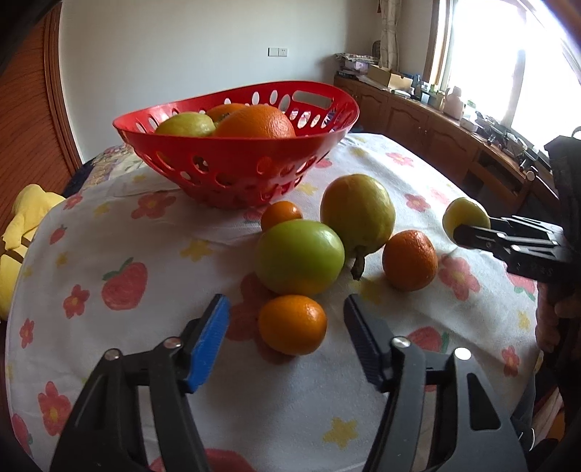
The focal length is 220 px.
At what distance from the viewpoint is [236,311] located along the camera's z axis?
0.459 ft

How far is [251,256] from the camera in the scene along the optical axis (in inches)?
6.79

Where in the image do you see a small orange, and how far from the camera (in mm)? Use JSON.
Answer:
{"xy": [292, 329], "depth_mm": 105}

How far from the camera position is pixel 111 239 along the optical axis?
0.17 metres

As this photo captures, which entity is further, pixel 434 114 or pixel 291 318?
pixel 434 114

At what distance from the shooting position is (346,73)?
5.102ft

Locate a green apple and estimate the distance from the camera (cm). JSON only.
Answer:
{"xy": [299, 257], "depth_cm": 12.1}

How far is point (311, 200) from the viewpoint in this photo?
22.6cm

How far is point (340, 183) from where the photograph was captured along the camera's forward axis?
15.8 centimetres

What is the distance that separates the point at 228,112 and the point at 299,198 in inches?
4.89

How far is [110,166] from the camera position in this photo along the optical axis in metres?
0.72

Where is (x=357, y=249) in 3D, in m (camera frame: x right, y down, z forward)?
(0.048, 0.007, 0.150)

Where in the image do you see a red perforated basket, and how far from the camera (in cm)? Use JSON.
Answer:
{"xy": [236, 165], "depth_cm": 13.1}

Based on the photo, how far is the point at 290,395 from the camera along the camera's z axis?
0.10 m

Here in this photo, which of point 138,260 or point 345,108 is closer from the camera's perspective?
point 138,260

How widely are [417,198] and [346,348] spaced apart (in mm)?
215

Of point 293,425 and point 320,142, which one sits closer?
point 293,425

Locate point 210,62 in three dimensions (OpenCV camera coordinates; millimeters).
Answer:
(-628, -1432, 1283)

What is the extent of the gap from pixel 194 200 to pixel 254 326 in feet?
0.48

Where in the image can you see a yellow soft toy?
[18,232]

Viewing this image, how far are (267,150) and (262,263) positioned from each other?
6.7 centimetres

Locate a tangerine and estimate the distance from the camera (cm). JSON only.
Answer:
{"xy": [281, 214], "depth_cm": 16.7}

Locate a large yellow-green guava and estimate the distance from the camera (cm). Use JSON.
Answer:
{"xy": [358, 211], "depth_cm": 14.3}
